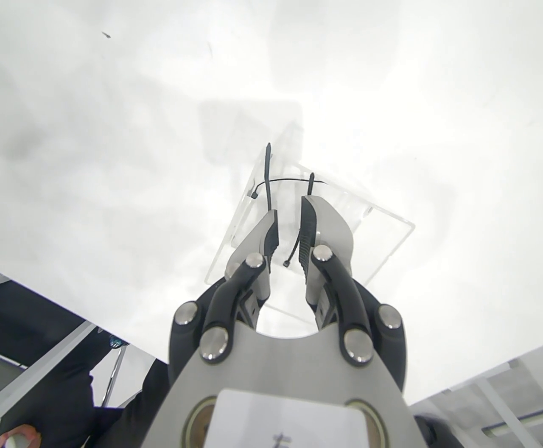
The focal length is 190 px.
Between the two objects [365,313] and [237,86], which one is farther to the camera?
[237,86]

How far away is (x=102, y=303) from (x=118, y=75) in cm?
20.2

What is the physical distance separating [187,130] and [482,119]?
0.192m

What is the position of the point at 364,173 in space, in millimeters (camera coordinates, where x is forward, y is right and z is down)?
(135, 55, -26)

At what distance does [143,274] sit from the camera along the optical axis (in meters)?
0.172

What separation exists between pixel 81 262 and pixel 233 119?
7.34 inches

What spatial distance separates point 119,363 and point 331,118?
1.649 metres

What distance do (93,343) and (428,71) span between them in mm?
1049

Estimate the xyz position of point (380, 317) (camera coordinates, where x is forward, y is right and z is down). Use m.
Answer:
(0.068, 0.033, 0.039)

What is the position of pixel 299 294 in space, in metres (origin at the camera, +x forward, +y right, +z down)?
(0.177, 0.011, 0.080)

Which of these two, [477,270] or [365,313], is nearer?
[365,313]

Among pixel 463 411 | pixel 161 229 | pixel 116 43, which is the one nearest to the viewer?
pixel 116 43

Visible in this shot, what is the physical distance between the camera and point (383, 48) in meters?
0.108

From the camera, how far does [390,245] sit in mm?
156

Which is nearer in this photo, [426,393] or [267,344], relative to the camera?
[267,344]

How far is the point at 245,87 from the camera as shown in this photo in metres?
0.117

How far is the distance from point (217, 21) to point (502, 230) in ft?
0.801

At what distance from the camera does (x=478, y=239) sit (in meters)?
0.152

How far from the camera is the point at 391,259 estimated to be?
6.36 inches

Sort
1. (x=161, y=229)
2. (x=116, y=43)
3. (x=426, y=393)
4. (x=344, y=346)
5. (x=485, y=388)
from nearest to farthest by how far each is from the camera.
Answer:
(x=344, y=346), (x=116, y=43), (x=161, y=229), (x=426, y=393), (x=485, y=388)

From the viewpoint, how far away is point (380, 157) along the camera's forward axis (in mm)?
131

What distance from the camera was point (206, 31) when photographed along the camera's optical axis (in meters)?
0.108

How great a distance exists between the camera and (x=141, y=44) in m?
0.110
